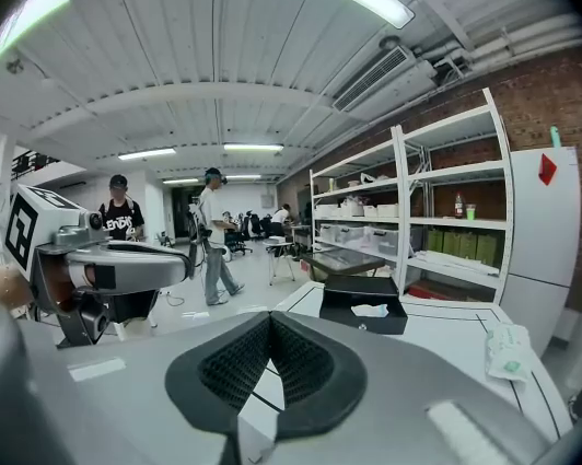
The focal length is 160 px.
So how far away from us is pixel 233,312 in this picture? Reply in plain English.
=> Somewhere near 1.80 metres.
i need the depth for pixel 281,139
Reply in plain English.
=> 3.71 metres or so.
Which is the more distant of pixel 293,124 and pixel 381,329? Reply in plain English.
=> Probably pixel 293,124.
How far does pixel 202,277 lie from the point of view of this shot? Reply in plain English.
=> 2.79 metres from the camera.
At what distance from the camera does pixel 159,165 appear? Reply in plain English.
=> About 3.90 metres.
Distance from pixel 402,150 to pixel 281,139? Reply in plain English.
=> I get 2.97 metres.
